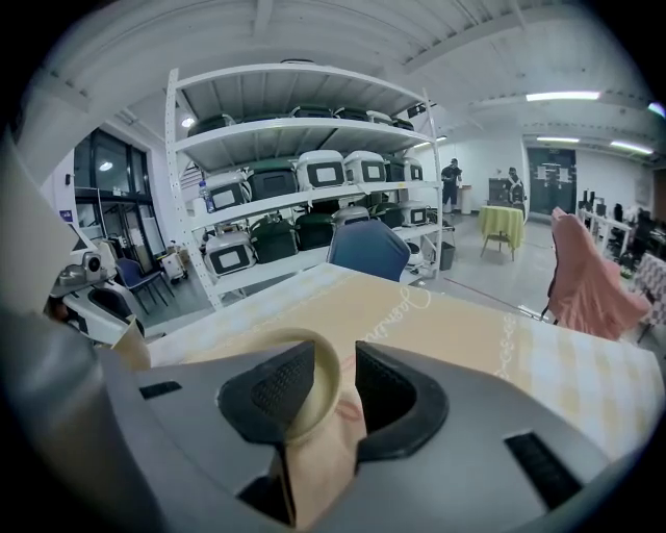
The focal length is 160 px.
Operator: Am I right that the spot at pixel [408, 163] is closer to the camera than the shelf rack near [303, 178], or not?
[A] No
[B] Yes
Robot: A
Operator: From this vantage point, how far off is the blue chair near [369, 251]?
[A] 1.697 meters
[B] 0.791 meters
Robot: B
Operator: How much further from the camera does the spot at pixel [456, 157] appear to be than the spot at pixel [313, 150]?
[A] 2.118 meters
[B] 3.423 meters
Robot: A
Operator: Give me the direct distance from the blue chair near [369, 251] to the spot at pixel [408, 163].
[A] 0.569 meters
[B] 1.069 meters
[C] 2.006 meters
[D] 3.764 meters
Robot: B
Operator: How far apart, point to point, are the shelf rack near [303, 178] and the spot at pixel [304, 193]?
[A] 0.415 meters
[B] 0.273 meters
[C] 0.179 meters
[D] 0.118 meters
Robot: D
